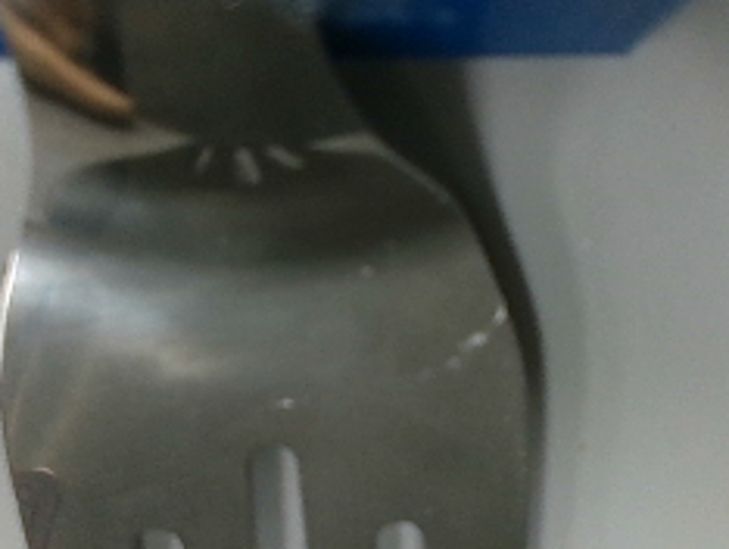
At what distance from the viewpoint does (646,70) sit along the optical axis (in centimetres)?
7.1

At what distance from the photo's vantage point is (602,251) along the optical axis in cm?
7.6

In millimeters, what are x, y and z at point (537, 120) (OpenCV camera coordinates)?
(13, -12, 74)

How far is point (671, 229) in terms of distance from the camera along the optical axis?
2.96 inches

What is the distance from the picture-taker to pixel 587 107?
0.073m

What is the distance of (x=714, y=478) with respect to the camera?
8.4cm

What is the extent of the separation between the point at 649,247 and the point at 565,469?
0.071 feet

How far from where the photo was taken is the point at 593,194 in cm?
7.5

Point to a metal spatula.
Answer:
(257, 394)

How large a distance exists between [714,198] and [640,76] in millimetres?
11

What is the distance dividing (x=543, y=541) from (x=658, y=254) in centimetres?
2.9

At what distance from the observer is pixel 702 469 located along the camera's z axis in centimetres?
8.3

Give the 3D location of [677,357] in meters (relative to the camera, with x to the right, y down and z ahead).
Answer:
(0.026, 0.007, 0.079)

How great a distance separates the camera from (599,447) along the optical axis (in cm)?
8.3
